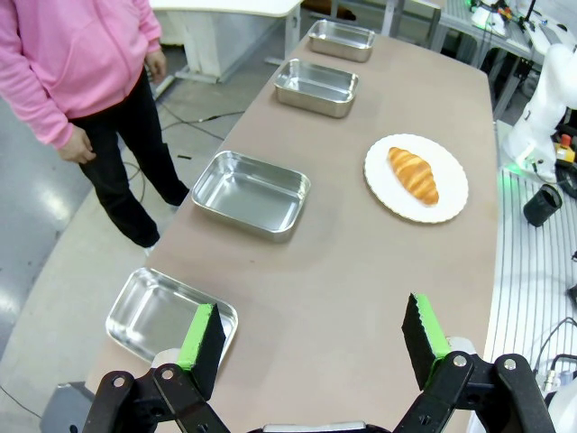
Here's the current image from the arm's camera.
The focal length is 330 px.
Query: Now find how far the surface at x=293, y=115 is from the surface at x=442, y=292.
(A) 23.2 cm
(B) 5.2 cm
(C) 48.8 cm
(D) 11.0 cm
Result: (C)
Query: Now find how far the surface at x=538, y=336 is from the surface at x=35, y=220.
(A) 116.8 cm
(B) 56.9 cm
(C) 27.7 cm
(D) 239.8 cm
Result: (D)
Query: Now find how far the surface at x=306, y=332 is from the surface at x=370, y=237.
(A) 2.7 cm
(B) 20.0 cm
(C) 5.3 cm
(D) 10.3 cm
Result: (B)
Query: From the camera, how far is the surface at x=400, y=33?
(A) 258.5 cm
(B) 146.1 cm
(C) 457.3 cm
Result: (A)
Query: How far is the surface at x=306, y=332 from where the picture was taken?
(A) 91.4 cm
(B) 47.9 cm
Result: (B)
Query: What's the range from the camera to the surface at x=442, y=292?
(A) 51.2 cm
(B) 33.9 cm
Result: (A)
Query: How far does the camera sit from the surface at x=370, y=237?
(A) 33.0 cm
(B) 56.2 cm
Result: (B)
